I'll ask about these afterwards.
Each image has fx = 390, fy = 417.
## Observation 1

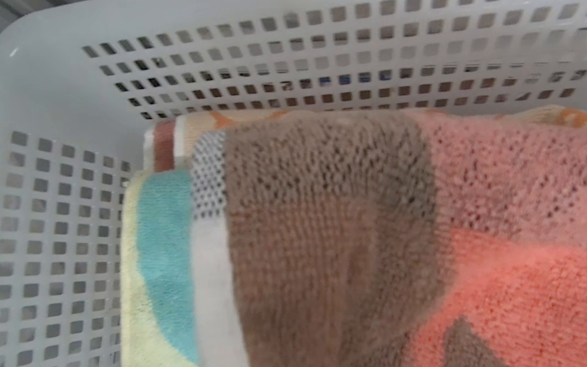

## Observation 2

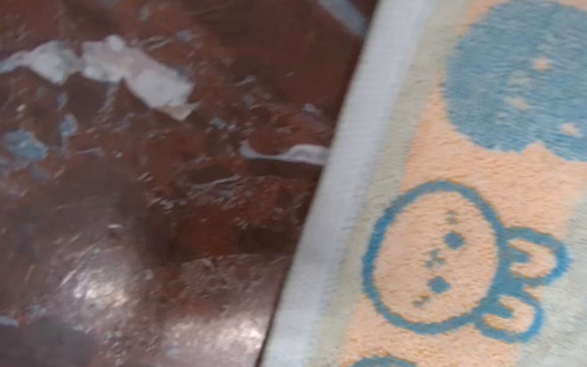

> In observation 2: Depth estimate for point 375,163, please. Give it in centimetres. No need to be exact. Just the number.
13
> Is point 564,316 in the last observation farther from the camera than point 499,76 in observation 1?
no
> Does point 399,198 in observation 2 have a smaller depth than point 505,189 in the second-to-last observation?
no
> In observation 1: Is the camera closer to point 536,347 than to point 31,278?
yes
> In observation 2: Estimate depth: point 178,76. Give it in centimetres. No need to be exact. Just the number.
11
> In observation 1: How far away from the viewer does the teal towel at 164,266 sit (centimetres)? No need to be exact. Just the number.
20
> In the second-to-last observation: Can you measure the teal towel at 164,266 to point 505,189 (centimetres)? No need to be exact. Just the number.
16
